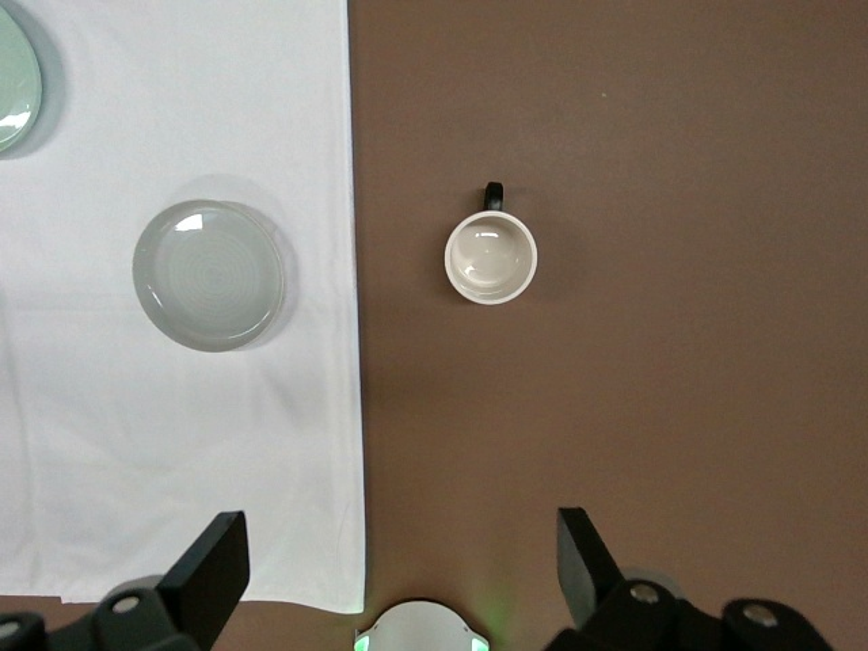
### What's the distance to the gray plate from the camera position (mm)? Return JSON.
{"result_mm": 642}

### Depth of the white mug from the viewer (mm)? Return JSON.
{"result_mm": 622}

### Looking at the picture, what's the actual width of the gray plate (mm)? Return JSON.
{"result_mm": 187}

